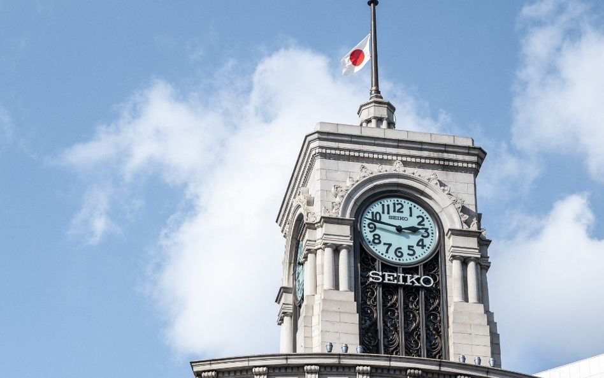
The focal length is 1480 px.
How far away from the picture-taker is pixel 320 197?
68.8 metres

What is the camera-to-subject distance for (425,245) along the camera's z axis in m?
68.3

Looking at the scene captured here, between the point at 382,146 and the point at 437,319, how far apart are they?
29.1 ft

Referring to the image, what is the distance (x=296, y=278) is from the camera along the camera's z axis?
2852 inches

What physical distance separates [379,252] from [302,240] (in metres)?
4.57

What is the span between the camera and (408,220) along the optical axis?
6862 centimetres

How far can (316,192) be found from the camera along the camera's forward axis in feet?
227

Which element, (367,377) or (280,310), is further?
(280,310)

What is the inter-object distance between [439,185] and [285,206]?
9392mm

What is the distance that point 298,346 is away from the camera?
67375mm

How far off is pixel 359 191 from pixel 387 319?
6288mm

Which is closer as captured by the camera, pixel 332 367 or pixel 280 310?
pixel 332 367

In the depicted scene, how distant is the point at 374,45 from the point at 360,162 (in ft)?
28.9

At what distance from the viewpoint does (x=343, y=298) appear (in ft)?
217

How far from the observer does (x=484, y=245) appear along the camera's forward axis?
69.4 meters

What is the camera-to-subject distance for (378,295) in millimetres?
66812

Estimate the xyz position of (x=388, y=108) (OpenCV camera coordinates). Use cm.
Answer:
(434, -401, 7400)

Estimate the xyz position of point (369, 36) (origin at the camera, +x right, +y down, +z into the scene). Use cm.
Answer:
(348, -784, 7600)

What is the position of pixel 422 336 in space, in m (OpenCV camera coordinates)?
(5.39, 6.60, 66.19)

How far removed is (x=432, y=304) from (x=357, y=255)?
405 cm
